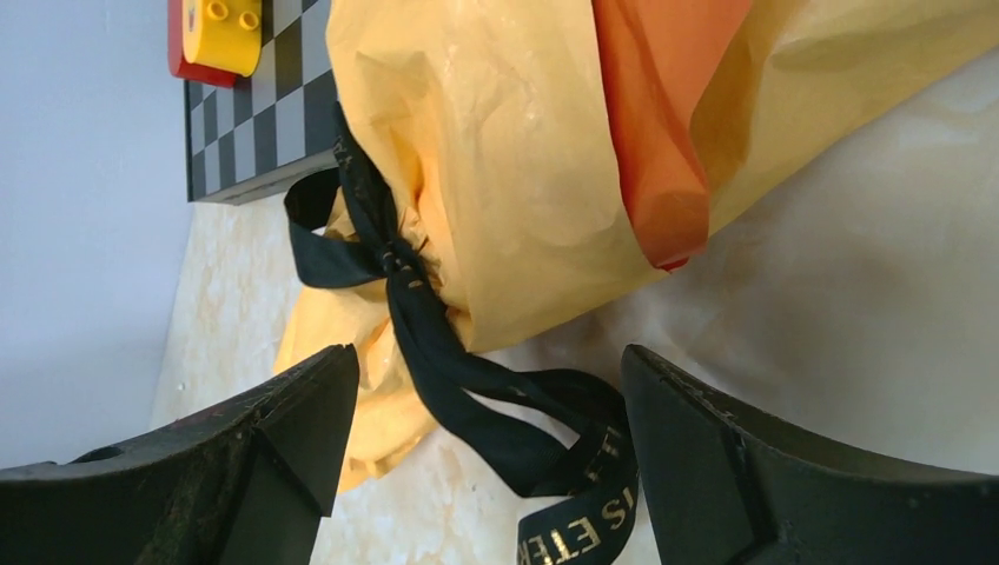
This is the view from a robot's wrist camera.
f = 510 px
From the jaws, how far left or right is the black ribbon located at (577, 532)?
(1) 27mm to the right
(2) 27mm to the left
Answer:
1
